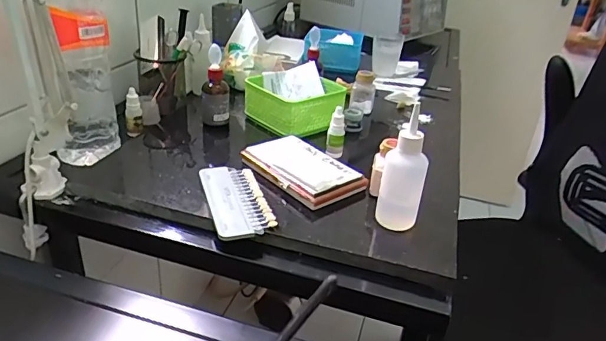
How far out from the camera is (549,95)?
1080mm

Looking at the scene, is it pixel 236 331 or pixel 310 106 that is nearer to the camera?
pixel 236 331

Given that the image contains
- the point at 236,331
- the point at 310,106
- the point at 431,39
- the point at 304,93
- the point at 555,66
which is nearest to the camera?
the point at 236,331

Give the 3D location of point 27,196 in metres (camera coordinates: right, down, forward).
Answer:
(-0.333, 0.031, 0.567)

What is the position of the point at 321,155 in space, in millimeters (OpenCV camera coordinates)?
(26, -21, 654)

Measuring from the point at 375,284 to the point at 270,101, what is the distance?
356mm

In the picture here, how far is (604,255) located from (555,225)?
0.15 meters

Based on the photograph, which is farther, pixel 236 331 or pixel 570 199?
pixel 570 199

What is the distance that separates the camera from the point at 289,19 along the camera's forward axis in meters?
1.38

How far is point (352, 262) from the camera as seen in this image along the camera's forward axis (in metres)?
0.51

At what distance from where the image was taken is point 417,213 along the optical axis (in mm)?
530

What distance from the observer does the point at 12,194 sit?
62.4 cm

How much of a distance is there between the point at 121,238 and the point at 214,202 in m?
0.12

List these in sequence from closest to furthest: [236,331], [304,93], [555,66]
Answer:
[236,331] < [304,93] < [555,66]

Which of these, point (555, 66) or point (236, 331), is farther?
point (555, 66)

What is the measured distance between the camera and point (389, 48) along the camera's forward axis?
1.04 meters

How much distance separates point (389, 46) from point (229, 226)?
0.68m

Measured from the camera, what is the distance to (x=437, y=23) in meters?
1.60

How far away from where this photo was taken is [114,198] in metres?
0.58

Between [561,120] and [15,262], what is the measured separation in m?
1.09

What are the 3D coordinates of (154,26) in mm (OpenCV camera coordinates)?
(-258, -251, 815)

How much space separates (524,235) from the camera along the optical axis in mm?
1177

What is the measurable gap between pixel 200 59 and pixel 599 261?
973mm
